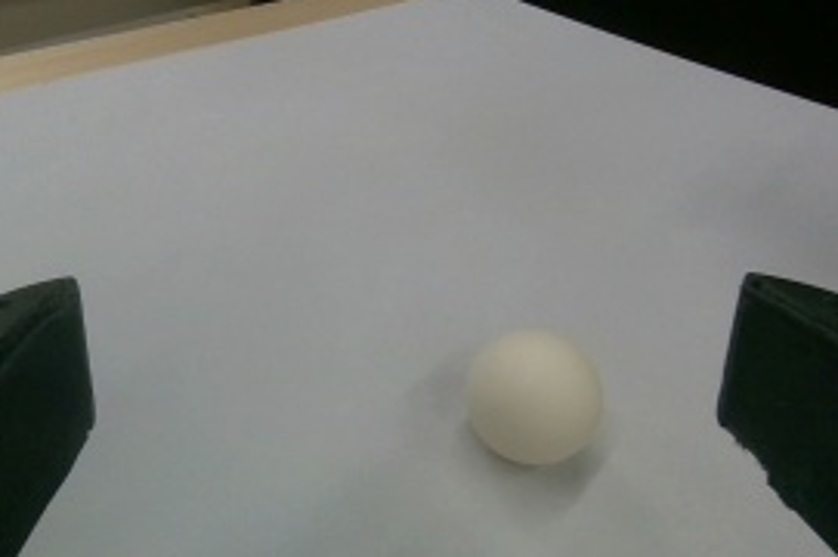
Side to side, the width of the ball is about 3.9 centimeters.
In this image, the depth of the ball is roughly 18.2 centimeters.
